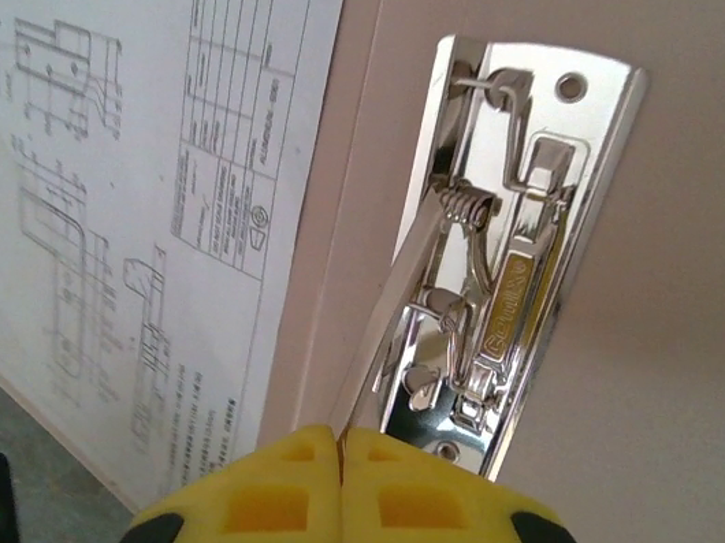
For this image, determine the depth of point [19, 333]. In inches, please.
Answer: 9.6in
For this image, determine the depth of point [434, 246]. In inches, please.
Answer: 4.6in
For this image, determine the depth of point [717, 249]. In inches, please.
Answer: 3.7in
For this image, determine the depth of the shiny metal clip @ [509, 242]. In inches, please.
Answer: 4.4in
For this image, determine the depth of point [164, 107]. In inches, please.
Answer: 6.1in
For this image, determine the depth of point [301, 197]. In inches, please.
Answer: 5.4in
